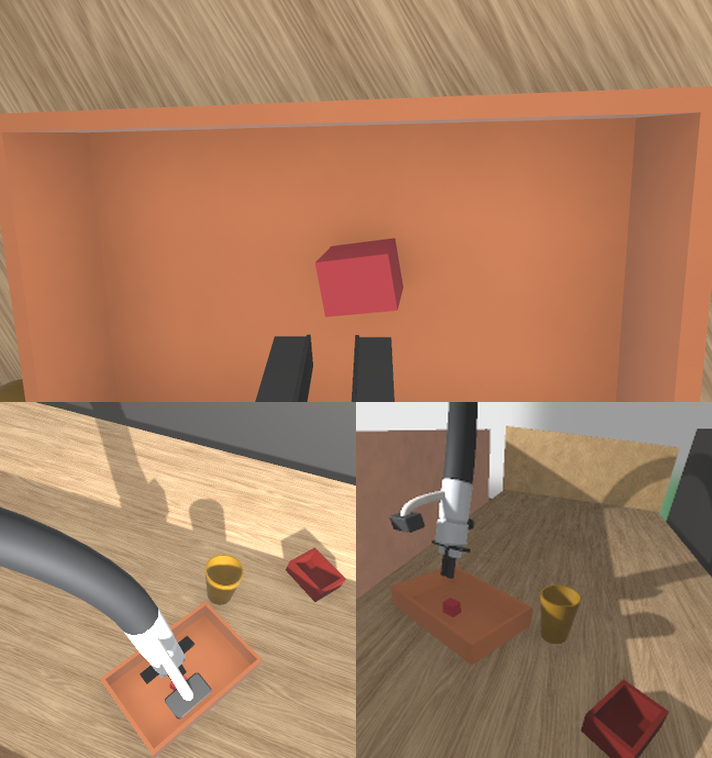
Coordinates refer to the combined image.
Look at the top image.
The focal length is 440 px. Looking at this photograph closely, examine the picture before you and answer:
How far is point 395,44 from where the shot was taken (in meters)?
0.17

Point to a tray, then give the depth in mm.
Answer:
(466,208), 174 mm

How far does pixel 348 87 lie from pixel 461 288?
0.09 metres

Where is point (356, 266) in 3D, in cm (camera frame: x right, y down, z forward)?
(0.0, 2.4, 16.0)

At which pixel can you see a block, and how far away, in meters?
[360,278], 0.160 meters

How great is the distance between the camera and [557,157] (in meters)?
0.17

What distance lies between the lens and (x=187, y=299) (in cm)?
20.4

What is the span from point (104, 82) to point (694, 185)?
0.23 meters

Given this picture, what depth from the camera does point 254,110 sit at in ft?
0.47

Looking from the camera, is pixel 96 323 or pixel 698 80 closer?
pixel 698 80

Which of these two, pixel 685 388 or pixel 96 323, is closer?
pixel 685 388

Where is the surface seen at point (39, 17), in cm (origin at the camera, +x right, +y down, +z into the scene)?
(-14.5, -8.4, 20.1)

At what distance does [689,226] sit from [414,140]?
92 millimetres

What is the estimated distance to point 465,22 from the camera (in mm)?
167

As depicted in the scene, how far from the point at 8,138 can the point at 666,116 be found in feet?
0.75

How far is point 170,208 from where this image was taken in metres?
0.20

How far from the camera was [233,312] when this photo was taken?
201 mm

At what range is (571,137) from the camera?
0.16 meters

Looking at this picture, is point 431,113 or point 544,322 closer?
point 431,113
